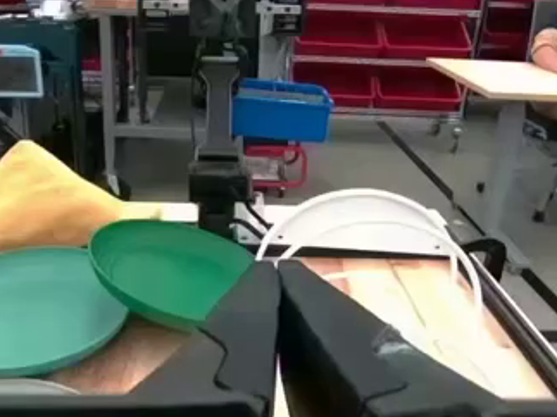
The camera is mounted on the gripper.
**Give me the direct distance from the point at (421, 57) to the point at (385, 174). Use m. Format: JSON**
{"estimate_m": 0.895}

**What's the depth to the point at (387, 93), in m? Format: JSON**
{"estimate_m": 3.859}

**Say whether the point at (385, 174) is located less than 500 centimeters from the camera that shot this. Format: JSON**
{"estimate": true}

